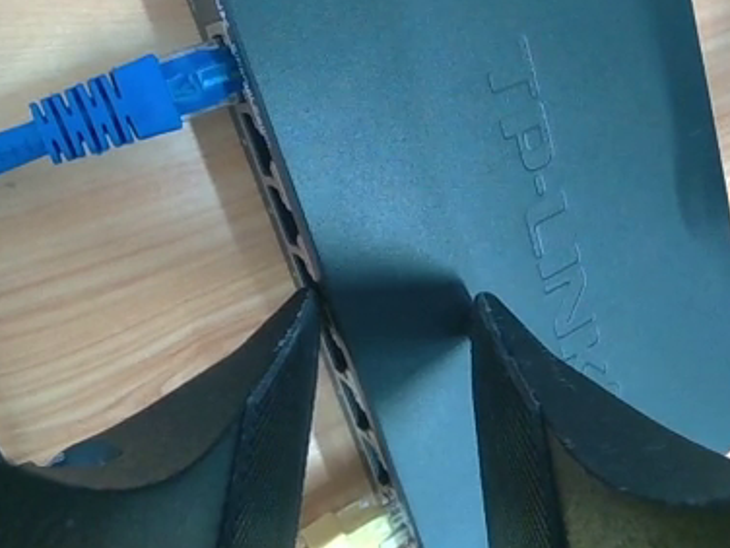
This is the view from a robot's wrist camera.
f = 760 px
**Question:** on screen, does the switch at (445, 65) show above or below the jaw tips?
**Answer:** above

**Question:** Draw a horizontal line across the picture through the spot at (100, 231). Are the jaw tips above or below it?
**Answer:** below

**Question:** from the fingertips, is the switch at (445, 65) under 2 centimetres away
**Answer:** no

